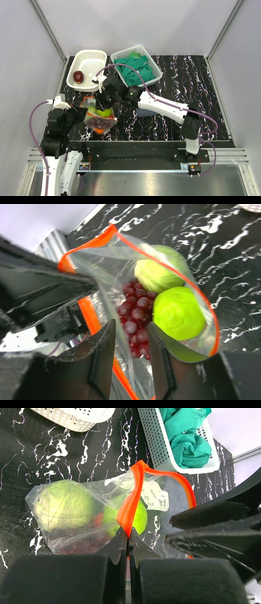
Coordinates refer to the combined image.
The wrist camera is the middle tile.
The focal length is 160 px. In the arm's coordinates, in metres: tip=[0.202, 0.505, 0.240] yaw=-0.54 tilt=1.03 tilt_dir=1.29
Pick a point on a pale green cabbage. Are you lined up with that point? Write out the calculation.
Pale green cabbage: at (157, 271)
Going straight down, the gripper lands at: (171, 321)
Gap right in the picture ≈ -0.005 m
Gap up in the picture ≈ 0.089 m
Picture right, in the arm's axes = (cos(yaw), sin(yaw)) = (cos(-0.54), sin(-0.54)) = (0.858, -0.514)
Picture up, in the arm's axes = (-sin(yaw), cos(yaw)) = (0.514, 0.858)
Move = gap right × picture right + gap up × picture up = -0.005 × (0.858, -0.514) + 0.089 × (0.514, 0.858) = (0.041, 0.079) m
Target = tip + move = (0.202, 0.505) + (0.041, 0.079) = (0.243, 0.584) m
Distance to move = √(0.041² + 0.079²) = 0.089 m
Lined up (within 0.02 m)? 0.089 ≥ 0.02, so no
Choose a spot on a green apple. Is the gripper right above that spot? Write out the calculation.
Green apple: at (177, 312)
Going straight down, the gripper lands at: (171, 321)
Gap right in the picture ≈ 0.033 m
Gap up in the picture ≈ 0.014 m
Picture right, in the arm's axes = (cos(yaw), sin(yaw)) = (cos(-0.54), sin(-0.54)) = (0.858, -0.514)
Picture up, in the arm's axes = (-sin(yaw), cos(yaw)) = (0.514, 0.858)
Move = gap right × picture right + gap up × picture up = 0.033 × (0.858, -0.514) + 0.014 × (0.514, 0.858) = (0.036, -0.005) m
Target = tip + move = (0.202, 0.505) + (0.036, -0.005) = (0.238, 0.500) m
Distance to move = √(0.036² + (-0.005)²) = 0.036 m
Lined up (within 0.02 m)? 0.036 ≥ 0.02, so no
